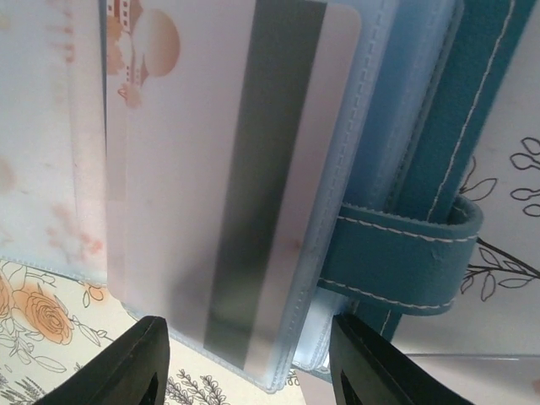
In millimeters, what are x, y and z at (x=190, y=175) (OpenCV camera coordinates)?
(-18, -6, 80)

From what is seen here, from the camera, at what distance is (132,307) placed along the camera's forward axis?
0.11 m

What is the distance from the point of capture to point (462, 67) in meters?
0.06

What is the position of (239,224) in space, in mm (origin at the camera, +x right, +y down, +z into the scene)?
(-7, 5, 79)

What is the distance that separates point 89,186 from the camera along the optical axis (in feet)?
0.32

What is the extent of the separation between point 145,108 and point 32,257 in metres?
0.07

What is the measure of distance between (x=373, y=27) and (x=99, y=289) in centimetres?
12.3

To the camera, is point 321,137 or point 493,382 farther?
point 493,382

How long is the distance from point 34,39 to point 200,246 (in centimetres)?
6.3

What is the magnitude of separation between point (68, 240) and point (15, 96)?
0.142ft

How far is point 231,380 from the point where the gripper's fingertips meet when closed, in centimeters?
4.1

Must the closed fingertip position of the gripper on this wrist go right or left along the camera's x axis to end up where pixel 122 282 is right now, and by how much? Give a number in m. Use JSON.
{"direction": "left", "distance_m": 0.039}

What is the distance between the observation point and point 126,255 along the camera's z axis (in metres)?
0.10

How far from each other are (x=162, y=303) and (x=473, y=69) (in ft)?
0.29

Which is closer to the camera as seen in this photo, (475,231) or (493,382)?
(475,231)

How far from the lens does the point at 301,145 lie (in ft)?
0.22

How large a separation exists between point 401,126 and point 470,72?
14 millimetres

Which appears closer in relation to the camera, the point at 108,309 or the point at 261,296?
the point at 261,296

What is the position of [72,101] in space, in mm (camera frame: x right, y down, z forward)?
(-49, -25, 87)

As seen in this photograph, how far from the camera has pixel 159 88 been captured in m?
0.07

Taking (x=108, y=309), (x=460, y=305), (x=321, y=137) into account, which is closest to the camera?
(x=321, y=137)

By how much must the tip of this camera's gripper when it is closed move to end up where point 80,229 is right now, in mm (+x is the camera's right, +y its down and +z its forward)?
(-52, -27, 9)

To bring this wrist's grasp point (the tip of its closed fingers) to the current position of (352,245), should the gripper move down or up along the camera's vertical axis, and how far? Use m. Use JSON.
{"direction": "up", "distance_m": 0.026}

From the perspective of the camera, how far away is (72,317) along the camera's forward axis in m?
0.14

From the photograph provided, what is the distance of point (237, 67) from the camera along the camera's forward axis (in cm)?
6.7

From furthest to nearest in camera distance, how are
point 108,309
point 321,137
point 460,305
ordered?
point 108,309 > point 460,305 > point 321,137

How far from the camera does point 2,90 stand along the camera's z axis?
89mm
